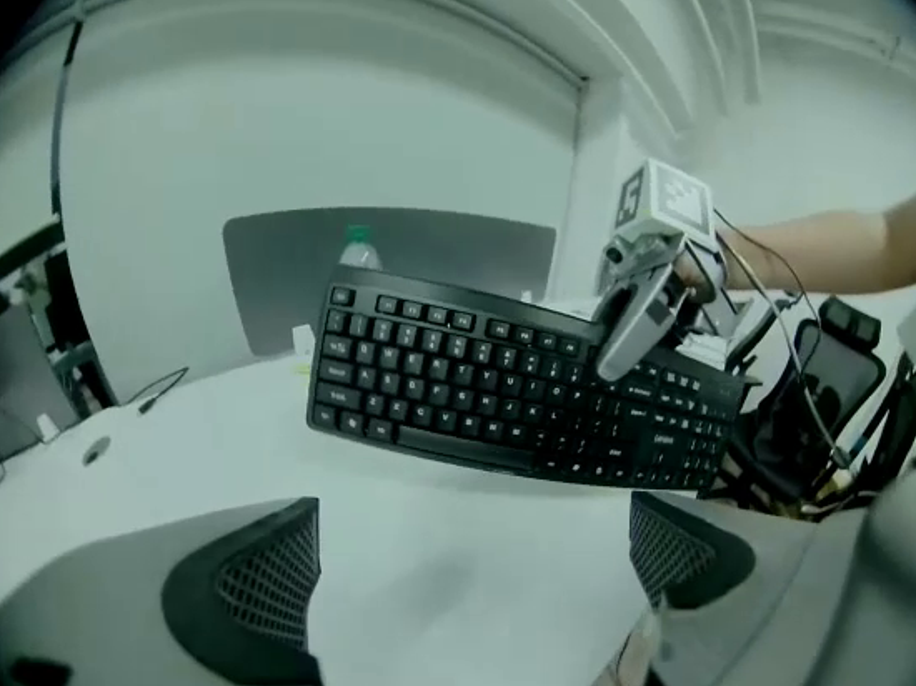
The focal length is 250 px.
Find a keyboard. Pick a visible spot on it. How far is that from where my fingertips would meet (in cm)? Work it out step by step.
Where the fingertips would meet: pixel (500, 485), depth ≈ 11.0 cm
Keyboard: pixel (422, 368), depth ≈ 18.5 cm
Ahead = object depth - fingertip depth = 18.5 - 11.0 = 7.5 cm
Right of the fingertips ≈ -5.3 cm
Down from the fingertips ≈ -5.4 cm
Straight-line distance = sqrt(ahead^2 + right^2 + down^2) = sqrt(7.5^2 + (-5.3)^2 + (-5.4)^2) = 10.7 cm
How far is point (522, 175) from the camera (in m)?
0.825
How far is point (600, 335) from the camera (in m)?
0.198
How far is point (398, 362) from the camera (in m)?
0.183
